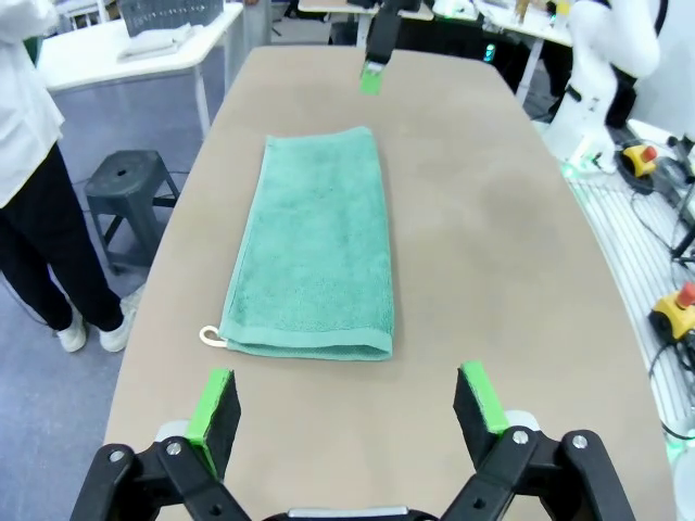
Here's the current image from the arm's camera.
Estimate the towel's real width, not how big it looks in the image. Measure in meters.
0.172

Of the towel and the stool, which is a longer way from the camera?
stool

